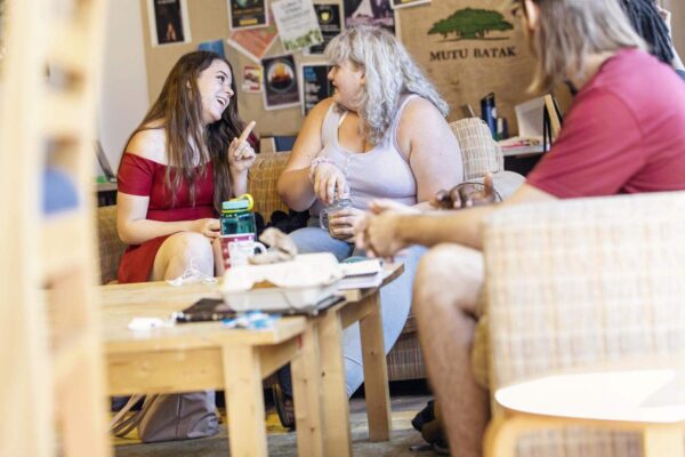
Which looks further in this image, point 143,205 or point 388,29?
point 388,29

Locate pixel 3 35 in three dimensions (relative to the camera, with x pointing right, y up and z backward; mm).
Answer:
(-1372, 780, -4445)

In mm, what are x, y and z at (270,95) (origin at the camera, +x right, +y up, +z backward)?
(-322, 590, -4867)

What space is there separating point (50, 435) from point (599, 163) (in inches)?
41.6

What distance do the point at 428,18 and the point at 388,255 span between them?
9.34 ft

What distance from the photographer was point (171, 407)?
323 centimetres

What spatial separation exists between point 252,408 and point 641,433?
64 cm

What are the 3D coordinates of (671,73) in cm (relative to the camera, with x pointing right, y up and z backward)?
(59, 28, -197)

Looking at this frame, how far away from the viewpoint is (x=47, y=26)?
1184 mm

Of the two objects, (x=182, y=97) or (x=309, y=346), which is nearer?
(x=309, y=346)

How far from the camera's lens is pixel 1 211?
1134 millimetres

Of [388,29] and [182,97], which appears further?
[388,29]

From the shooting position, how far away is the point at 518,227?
1636 mm

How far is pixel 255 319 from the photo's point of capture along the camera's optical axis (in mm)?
1934

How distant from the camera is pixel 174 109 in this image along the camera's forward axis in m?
3.57

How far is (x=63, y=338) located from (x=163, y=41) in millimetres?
3729

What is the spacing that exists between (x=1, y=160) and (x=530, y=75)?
374 cm

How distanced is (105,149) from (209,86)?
148cm

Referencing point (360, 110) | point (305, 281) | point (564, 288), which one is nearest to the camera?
point (564, 288)

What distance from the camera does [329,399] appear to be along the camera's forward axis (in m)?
2.48

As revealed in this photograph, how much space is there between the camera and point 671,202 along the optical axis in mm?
1638

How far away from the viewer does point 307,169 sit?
345 cm

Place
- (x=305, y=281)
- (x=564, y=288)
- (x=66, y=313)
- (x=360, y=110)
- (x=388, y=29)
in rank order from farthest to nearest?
(x=388, y=29)
(x=360, y=110)
(x=305, y=281)
(x=564, y=288)
(x=66, y=313)
